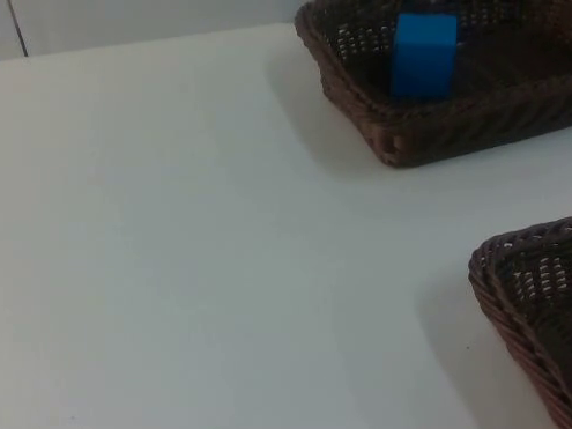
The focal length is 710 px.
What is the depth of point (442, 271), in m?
0.522
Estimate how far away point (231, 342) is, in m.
0.486
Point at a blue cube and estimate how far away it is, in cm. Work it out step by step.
Location: (423, 57)
Edges: (393, 53), (454, 58)
Size in the image = √((454 − 393)² + (58 − 53)²) = 61 px
True size ≈ 5.0 cm
Depth = focal length × true size / size in the image = 710 × 5.0 / 61 = 58.2 cm
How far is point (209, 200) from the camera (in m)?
0.580
